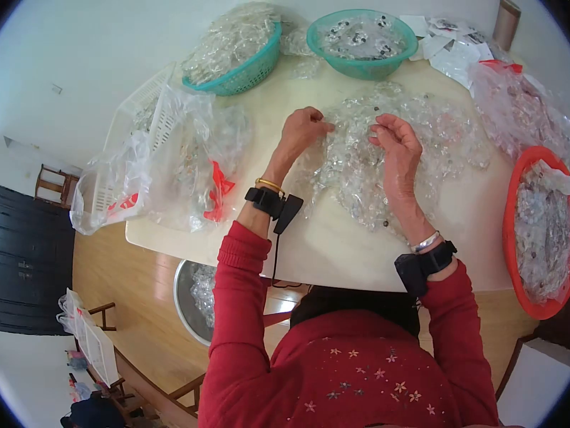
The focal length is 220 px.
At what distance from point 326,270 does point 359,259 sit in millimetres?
59

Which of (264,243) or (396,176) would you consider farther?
(264,243)

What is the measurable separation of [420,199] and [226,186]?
38.6 centimetres

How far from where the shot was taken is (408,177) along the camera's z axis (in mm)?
263

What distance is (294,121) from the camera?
0.348 metres

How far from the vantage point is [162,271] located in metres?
1.632

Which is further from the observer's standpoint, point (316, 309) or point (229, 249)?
point (316, 309)

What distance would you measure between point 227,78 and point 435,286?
572 mm

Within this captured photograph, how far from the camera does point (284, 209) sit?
0.360 metres

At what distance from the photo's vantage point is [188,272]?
0.804m

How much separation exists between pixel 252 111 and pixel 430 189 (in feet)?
1.418

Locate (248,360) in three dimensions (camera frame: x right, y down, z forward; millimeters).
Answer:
(-40, 166, 204)

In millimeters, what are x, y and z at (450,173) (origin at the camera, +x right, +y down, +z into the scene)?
(296, -73, 304)

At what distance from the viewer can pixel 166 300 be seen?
1.569 meters

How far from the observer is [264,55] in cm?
40.6

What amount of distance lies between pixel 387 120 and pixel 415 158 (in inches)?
3.17

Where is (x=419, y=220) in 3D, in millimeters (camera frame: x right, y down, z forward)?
(187, 9, 263)

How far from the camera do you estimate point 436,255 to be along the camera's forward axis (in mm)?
252

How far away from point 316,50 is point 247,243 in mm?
396

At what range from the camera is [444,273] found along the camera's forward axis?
0.812 ft

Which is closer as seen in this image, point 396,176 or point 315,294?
point 396,176
